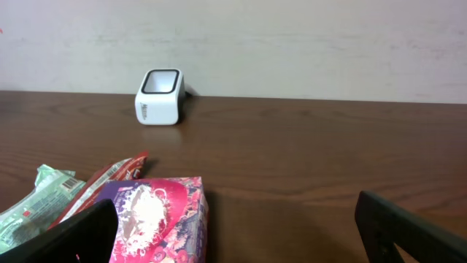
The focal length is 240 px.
Do we move right or left to line up with the package near (26,219)?
a) right
b) left
b
What's the gripper-frame vertical offset between the gripper's line and the package near (26,219)?
a) up: 4.8 inches
b) down: 4.8 inches
b
what's the forward distance to the package near (26,219) from the fingertips along the tool axis
a) 4.7 inches
b) 6.9 inches
a
